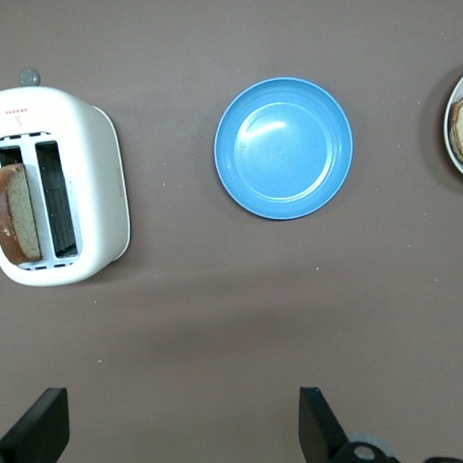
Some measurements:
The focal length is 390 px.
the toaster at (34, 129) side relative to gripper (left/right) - left
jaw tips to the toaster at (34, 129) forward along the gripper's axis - 0.271 m
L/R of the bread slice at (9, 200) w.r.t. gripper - left
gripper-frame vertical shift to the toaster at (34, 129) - up 0.167 m
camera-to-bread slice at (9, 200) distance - 0.386 m
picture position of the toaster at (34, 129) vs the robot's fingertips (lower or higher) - higher
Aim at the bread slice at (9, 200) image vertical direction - up
